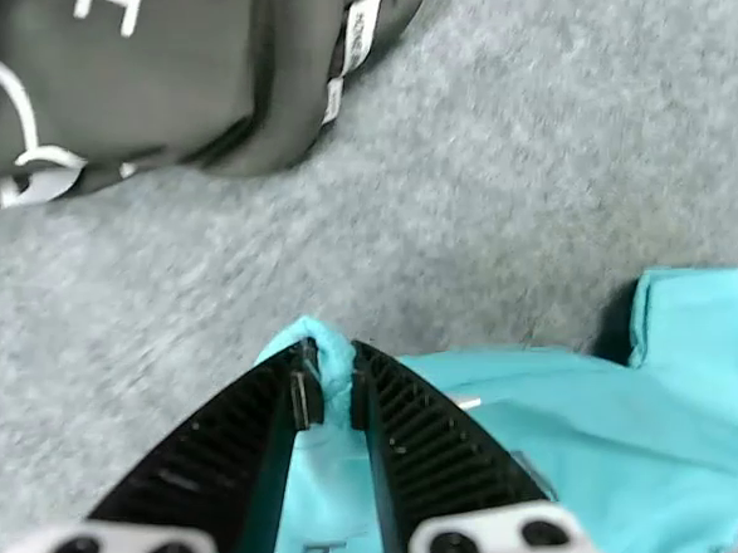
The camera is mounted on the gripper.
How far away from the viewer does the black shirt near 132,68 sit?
Its depth is about 174 mm.
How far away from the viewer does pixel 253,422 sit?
Its depth is about 102 mm.
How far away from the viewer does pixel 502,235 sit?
Its depth is about 254 mm.
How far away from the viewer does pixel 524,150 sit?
Its depth is about 246 mm.
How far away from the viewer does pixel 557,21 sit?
Its depth is about 234 mm.
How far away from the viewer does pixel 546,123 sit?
Its depth is about 244 mm.
